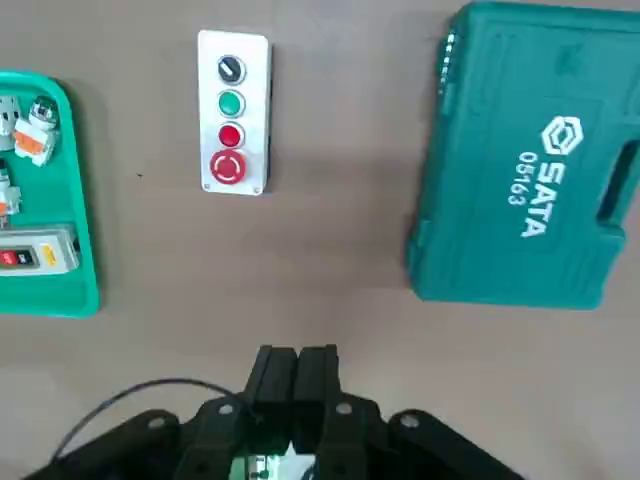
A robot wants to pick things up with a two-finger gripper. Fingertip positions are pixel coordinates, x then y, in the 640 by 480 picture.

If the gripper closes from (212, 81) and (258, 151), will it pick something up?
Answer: No

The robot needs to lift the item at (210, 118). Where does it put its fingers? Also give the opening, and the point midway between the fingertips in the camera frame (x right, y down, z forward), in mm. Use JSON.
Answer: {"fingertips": [[196, 113], [275, 120]], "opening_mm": 90, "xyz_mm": [-99, -144, 438]}

